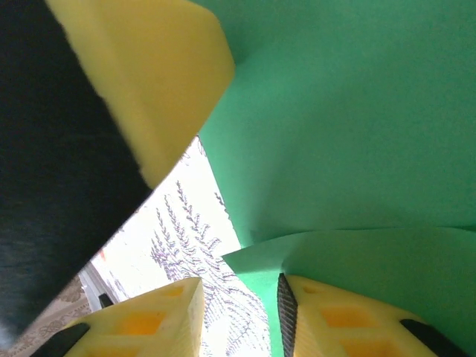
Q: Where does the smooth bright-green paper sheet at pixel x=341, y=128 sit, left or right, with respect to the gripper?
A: Right.
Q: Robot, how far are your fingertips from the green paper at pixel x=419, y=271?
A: About 5.1 cm.
